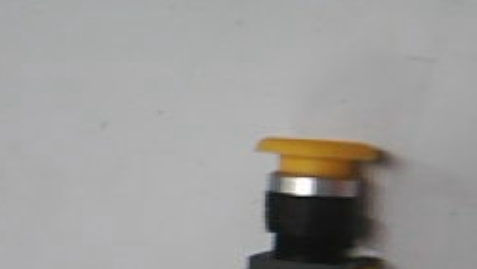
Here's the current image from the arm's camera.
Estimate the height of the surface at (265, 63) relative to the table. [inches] ~0.0 inches
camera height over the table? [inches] ~12.1 inches
